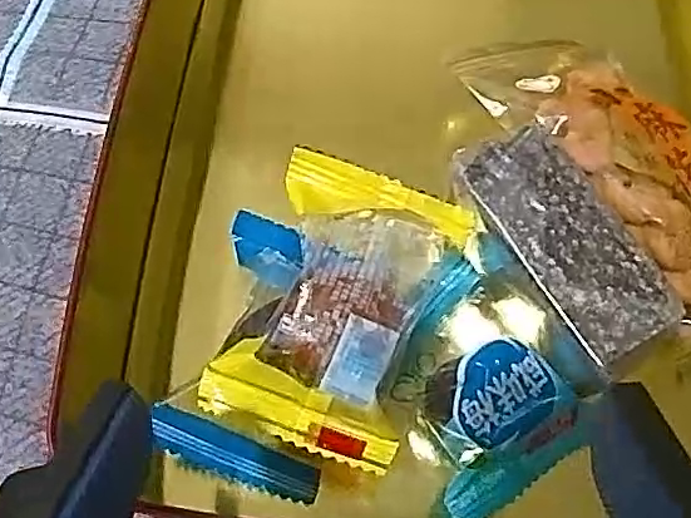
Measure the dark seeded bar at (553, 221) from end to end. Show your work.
True span ≈ 5.7 cm
Edges: (492, 141), (647, 343)
Span in pixels = √((647 - 492)² + (343 - 141)²) = 255 px
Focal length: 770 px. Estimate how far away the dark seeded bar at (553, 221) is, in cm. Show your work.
Depth = focal length × true span / span in pixels = 770 × 5.7 / 255 = 17.2 cm
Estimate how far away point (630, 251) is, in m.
0.164
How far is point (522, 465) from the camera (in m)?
0.161
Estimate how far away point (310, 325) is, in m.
0.147
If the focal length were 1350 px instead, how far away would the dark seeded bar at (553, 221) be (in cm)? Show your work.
Depth = focal length × true span / span in pixels = 1350 × 5.7 / 255 = 30.2 cm
